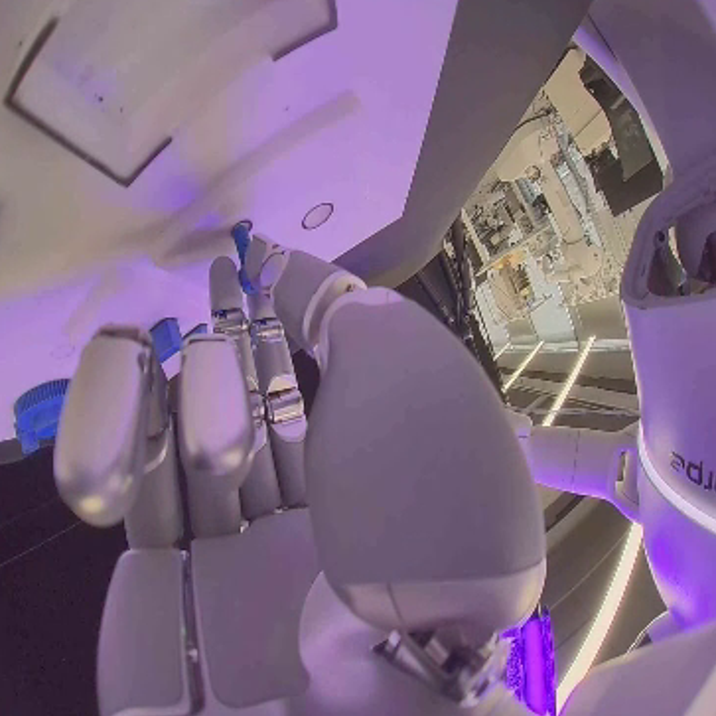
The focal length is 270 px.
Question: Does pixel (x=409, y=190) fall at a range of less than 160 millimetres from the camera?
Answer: nope

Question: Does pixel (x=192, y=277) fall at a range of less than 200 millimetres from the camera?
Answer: yep

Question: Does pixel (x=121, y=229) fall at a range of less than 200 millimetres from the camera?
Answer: yep

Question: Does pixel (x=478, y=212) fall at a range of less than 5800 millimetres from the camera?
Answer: yep

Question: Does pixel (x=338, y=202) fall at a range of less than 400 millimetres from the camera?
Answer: yep

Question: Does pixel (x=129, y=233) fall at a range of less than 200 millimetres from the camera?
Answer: yep

